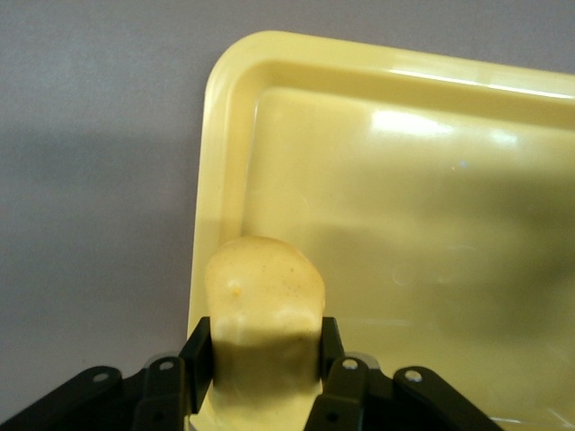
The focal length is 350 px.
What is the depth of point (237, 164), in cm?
22.4
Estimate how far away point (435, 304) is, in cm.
24.7
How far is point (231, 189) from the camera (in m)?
0.22
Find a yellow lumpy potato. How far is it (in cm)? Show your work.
Position in the image: (265, 286)
Endpoints: (210, 325), (323, 316)
Span in pixels = sqrt((323 - 210)**2 + (325 - 316)**2) = 113 px
Physical span ~ 4.5 cm
Depth = focal length * physical span / span in pixels = 350 * 4.5 / 113 = 13.9 cm
